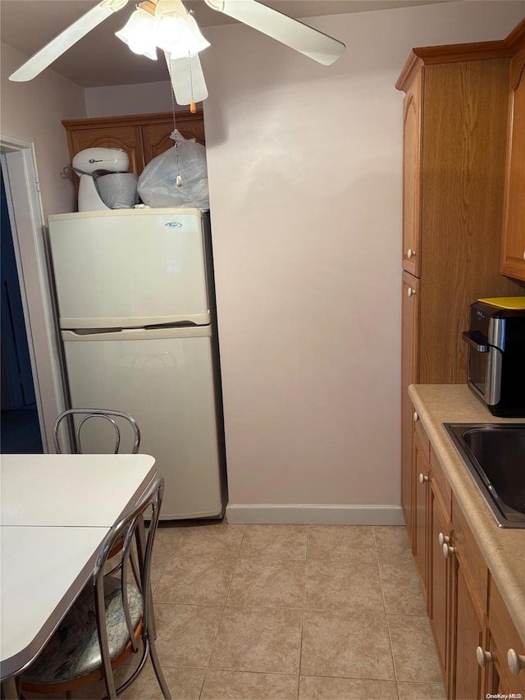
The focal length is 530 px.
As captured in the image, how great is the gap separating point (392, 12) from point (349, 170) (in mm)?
684

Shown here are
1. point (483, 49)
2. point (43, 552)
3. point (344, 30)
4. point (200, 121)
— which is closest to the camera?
point (43, 552)

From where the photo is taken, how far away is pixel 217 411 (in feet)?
9.53

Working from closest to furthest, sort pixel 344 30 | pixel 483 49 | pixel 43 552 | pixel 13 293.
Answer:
pixel 43 552 < pixel 483 49 < pixel 344 30 < pixel 13 293

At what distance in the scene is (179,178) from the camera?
1912 mm

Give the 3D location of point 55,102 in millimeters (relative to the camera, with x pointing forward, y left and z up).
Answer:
(2967, 1150, 1375)

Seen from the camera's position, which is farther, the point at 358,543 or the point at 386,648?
the point at 358,543

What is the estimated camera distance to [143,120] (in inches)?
119

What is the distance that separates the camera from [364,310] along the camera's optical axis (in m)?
2.66

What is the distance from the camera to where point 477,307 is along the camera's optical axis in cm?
196

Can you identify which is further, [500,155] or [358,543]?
[358,543]

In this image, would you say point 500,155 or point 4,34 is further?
point 4,34

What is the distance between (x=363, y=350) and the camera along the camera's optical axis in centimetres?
270

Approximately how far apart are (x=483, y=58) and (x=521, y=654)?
1.88 meters

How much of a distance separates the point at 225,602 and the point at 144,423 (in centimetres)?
100

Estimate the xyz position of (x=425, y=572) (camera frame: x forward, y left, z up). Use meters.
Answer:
(2.03, -0.62, -0.84)

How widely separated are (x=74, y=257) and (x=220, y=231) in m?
0.75

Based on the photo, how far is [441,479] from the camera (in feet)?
5.53

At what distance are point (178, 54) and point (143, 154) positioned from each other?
5.86 feet

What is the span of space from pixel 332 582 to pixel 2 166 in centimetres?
259

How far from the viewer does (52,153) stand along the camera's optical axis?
2.94m

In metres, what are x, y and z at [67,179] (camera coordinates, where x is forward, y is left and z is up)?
(3.10, 1.13, 0.99)

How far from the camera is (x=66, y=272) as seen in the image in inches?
107
